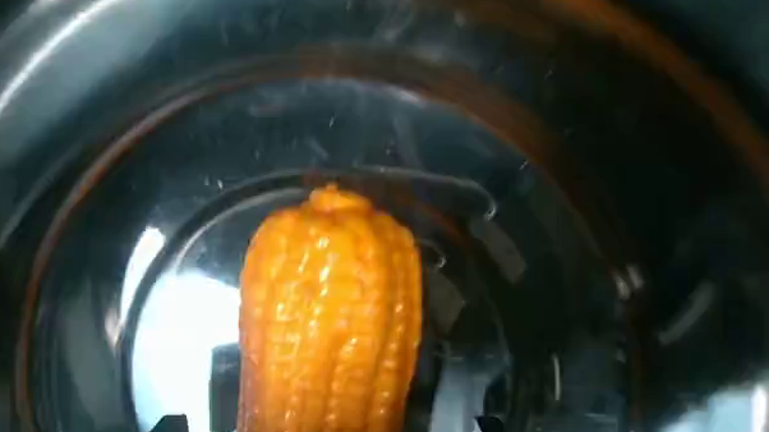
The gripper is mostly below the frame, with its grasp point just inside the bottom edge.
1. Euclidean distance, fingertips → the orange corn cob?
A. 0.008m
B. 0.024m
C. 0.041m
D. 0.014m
C
